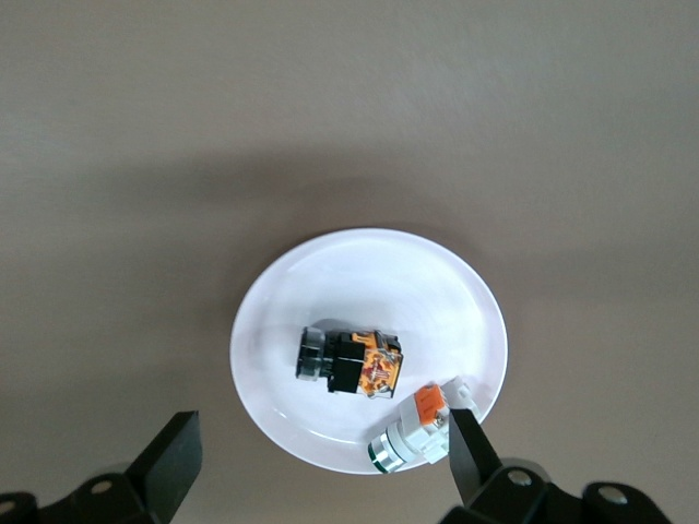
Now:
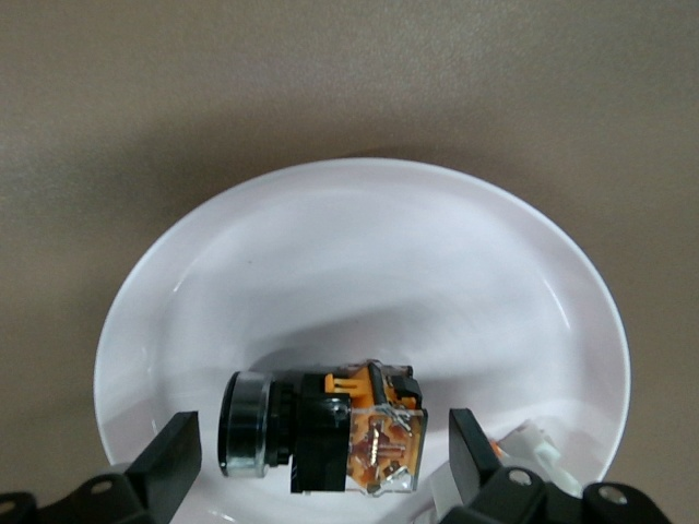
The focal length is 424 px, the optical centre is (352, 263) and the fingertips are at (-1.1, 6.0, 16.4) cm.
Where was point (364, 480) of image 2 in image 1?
[366, 389]
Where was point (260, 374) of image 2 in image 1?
[319, 329]
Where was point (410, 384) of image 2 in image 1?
[395, 343]
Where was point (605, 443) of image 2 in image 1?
[494, 388]
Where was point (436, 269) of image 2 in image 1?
[414, 284]
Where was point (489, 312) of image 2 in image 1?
[440, 311]
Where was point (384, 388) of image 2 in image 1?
[382, 343]
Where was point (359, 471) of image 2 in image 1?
[365, 383]
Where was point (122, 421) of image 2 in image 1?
[241, 342]
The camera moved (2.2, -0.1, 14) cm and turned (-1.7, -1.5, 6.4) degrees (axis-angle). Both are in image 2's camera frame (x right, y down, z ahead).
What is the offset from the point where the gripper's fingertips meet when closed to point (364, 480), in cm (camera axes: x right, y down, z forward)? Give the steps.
Match in image 1: (366, 389)
Lens distortion: small
Without the rotation = (366, 389) rotated by (1.7, 1.5, -6.4) degrees = (390, 373)
Parallax in y = 373 - 480 = -107 px
Pixels from centre = 373 - 263 = 110 px
Depth = (focal length · move down - pixels from centre · move ahead) / parallax = (424 · (-0.1) - 110 · 14) / (-107) = (-42.4 - 1540) / (-107) = -1582.4 / (-107) = 14.8 cm
Right of the camera = (x - centre x) · depth / focal length = (364 - 352) · 14.8 / 424 = 0.4 cm
Down from the camera = (y - centre y) · depth / focal length = (480 - 263) · 14.8 / 424 = 7.6 cm
From the fingertips = (right, down, depth) - fingertips = (0.4, 7.6, 14.8) - (-1.1, 6.0, 16.4) = (1.5, 1.6, -1.6) cm
Between the fingers? maybe
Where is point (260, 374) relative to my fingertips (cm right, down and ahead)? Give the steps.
Match in image 1: (319, 329)
Lens distortion: small
Without the rotation = (319, 329) rotated by (1.7, 1.5, -6.4) degrees = (337, 319)
Parallax in x = 337 - 260 = 77 px
Pixels from centre = 337 - 352 = -15 px
Depth = (focal length · move right - pixels from centre · move ahead) / parallax = (424 · 2.2 - (-15) · 14) / 77 = (932.8 - (-210)) / 77 = 1142.8 / 77 = 14.8 cm
Right of the camera = (x - centre x) · depth / focal length = (260 - 352) · 14.8 / 424 = -3.2 cm
Down from the camera = (y - centre y) · depth / focal length = (374 - 263) · 14.8 / 424 = 3.9 cm
From the fingertips = (right, down, depth) - fingertips = (-3.2, 3.9, 14.8) - (-1.1, 6.0, 16.4) = (-2.1, -2.1, -1.6) cm
Between the fingers? no
